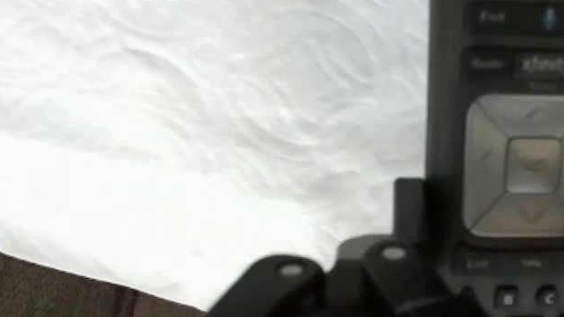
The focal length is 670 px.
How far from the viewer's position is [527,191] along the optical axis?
14.6cm

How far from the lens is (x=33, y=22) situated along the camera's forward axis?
0.24m

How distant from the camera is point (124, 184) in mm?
256

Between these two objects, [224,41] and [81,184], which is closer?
[224,41]

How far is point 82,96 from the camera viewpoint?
24.6cm

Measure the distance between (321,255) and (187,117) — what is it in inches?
2.72

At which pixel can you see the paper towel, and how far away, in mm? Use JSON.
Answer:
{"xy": [153, 56], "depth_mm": 231}

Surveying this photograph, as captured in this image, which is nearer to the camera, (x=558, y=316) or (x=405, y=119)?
(x=558, y=316)

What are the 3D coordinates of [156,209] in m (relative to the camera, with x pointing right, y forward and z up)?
(-0.045, 0.257, -0.019)

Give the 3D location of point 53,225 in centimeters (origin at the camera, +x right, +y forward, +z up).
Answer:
(-8.5, 27.2, -2.6)

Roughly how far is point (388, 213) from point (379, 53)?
0.06m

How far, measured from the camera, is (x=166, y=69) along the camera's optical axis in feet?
0.76

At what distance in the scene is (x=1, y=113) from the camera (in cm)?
26.0

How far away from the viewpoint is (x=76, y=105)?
9.77 inches

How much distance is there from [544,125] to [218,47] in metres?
0.12

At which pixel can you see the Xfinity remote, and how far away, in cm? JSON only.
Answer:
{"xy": [542, 19], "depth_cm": 13.7}

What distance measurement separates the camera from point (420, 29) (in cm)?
20.5

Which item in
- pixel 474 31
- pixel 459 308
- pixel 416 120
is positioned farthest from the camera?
pixel 416 120
